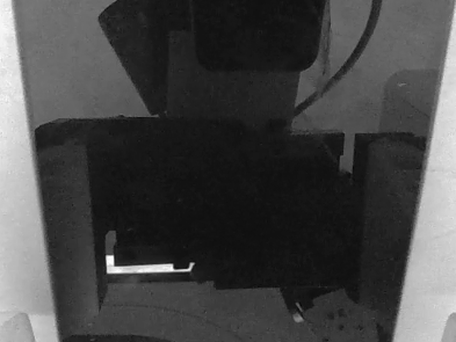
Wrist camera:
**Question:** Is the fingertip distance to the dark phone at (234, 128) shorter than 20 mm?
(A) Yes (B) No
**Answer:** B

